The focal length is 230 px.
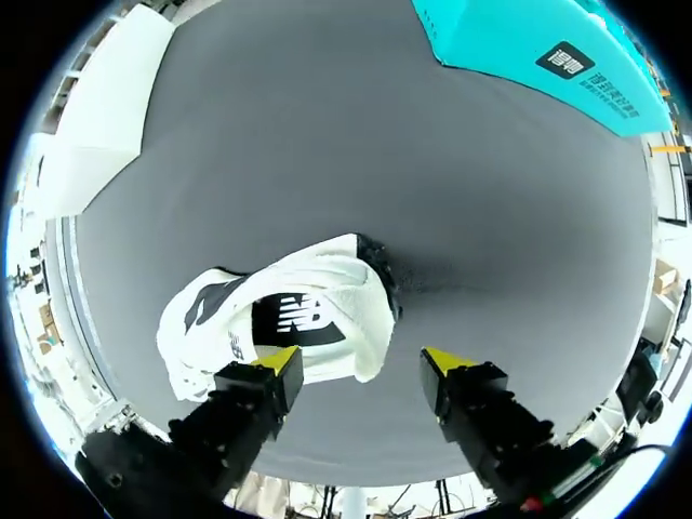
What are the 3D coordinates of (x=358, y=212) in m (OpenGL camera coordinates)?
(-0.003, 0.046, -0.192)

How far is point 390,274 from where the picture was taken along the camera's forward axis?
0.202 m

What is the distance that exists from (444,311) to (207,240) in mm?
258

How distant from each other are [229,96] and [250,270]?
19.7 centimetres

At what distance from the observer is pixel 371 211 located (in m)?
0.191

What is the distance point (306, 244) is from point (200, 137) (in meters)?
0.182

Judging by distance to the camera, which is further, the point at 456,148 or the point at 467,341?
the point at 467,341

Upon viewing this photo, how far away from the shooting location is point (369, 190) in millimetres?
188

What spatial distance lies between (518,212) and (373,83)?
0.189 meters

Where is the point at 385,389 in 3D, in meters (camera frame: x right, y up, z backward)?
(0.027, -0.143, -0.234)

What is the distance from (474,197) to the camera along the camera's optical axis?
18.5 cm

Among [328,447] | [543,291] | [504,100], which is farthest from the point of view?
[328,447]

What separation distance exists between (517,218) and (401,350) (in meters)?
0.181

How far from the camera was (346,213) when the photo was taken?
0.192m

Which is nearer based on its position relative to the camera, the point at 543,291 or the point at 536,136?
the point at 536,136

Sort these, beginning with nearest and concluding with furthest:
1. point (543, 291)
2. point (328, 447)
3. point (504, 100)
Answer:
1. point (504, 100)
2. point (543, 291)
3. point (328, 447)

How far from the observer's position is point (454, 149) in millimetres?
176

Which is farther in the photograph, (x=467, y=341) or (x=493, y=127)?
(x=467, y=341)

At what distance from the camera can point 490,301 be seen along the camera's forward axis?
207 mm

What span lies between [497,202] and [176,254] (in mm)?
358

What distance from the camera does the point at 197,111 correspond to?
6.54 inches

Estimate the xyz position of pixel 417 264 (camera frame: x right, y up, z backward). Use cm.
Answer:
(5.0, 0.2, -20.1)

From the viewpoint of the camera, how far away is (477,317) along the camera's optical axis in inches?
8.31
